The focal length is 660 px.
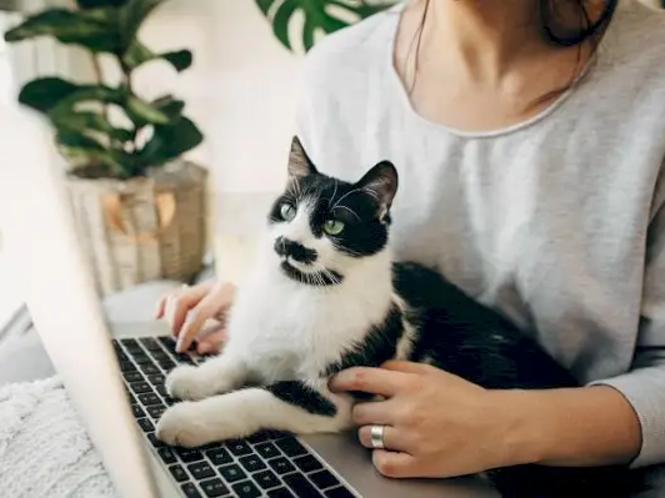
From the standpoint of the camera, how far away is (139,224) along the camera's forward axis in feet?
3.03

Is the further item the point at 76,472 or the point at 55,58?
the point at 55,58

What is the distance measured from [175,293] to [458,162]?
34 cm

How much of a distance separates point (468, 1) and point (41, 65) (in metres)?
0.45

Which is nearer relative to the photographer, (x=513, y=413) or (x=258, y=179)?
(x=513, y=413)

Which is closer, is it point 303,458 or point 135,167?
point 303,458

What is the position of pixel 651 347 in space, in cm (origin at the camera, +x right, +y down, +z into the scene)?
(31, 10, 63)

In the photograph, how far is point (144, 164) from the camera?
891mm

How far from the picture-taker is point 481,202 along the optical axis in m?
0.68

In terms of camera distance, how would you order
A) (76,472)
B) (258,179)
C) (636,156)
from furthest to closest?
(258,179) > (636,156) > (76,472)

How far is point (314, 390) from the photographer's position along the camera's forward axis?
1.83 feet

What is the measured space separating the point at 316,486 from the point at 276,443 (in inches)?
2.7

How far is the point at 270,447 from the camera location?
512mm

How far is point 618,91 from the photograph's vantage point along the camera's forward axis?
0.63m

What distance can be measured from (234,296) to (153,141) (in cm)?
28

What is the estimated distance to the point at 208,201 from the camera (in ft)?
3.15

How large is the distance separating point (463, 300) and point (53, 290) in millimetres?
431

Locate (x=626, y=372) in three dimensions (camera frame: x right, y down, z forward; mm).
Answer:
(286, 120, 640)

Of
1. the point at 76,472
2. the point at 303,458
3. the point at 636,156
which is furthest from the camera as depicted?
the point at 636,156

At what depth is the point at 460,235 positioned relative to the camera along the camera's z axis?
699mm

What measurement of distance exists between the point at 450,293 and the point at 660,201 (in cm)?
21

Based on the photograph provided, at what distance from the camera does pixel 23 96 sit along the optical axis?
0.54m

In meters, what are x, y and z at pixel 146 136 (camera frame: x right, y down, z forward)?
(-0.25, -0.15, 0.88)
